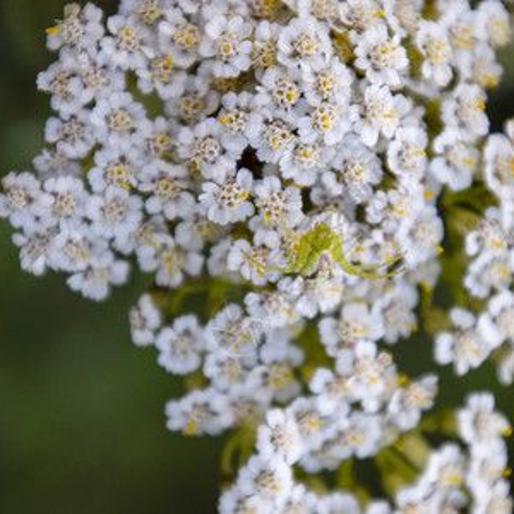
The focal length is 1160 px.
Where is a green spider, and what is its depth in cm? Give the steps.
Position in the image: (324, 257)
Edge pixels: (240, 251), (405, 269)
Span in the image = √((405 − 240)² + (269 − 251)²) = 166 px
Real span ≈ 1.3 cm
Distance = focal length × real span / span in the image = 1160 × 1.3 / 166 = 9.1 cm
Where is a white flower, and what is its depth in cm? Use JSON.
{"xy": [461, 343], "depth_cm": 10.2}
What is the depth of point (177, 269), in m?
0.096
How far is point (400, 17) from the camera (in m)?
0.098
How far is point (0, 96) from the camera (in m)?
0.105
